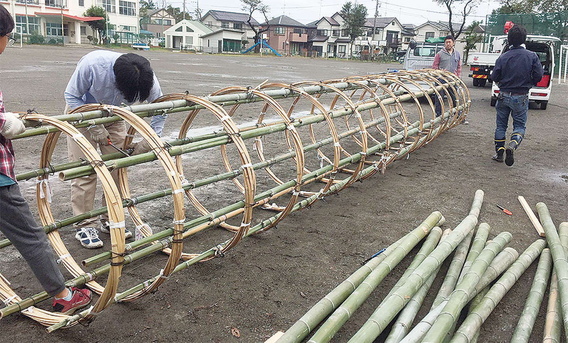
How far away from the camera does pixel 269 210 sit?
14.3ft

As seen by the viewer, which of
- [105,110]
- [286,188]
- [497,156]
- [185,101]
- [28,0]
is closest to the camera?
[105,110]

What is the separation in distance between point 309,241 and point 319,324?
3.91ft

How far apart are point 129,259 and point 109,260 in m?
0.90

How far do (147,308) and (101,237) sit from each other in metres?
1.17

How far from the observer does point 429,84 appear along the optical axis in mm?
6270

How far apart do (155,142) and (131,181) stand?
270cm

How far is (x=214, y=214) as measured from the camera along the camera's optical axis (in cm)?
299

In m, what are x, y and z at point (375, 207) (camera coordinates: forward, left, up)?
(4.52, -0.96, -0.38)

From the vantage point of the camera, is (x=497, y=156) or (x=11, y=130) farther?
(x=497, y=156)

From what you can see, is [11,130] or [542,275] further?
[542,275]

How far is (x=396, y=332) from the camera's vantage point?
2326mm

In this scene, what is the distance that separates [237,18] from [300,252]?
67641 mm

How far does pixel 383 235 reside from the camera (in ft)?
12.7

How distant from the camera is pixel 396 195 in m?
4.91

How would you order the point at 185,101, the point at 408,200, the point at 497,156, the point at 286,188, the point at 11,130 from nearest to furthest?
the point at 11,130 < the point at 185,101 < the point at 286,188 < the point at 408,200 < the point at 497,156

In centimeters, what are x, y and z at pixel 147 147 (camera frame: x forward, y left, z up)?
(321, 102, 18)

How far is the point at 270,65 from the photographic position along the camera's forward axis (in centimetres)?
2694

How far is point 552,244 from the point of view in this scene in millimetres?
3318

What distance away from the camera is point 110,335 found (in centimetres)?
244

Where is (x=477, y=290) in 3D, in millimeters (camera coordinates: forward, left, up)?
(2699, -1217, -746)

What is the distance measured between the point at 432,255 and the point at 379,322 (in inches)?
34.6

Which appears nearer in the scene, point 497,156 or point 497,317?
point 497,317
